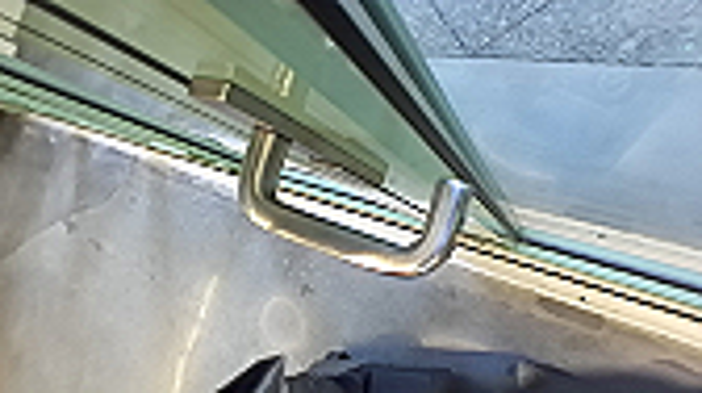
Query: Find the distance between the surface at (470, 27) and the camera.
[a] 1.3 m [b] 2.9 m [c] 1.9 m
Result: a
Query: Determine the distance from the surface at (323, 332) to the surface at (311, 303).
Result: 0.1 m
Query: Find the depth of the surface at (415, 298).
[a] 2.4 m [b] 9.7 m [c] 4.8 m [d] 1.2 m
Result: d
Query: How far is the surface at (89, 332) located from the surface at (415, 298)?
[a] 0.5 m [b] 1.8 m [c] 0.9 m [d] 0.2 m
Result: b
